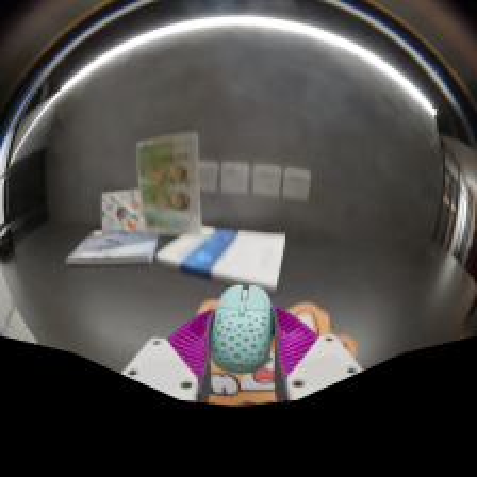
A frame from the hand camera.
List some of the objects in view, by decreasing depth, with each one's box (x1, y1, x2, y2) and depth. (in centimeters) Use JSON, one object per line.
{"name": "white patterned card", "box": [102, 190, 145, 232], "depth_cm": 59.9}
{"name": "white wall socket", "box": [283, 168, 311, 202], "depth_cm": 57.9}
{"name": "white wall socket", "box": [198, 162, 219, 194], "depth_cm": 57.8}
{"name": "white wall socket", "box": [221, 162, 249, 194], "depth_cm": 57.8}
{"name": "white wall socket", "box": [253, 164, 281, 198], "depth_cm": 57.6}
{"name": "white book", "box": [155, 226, 285, 292], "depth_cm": 45.7}
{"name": "white book", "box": [66, 230, 158, 264], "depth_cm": 45.6}
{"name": "orange cartoon mouse pad", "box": [196, 300, 358, 407], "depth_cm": 17.8}

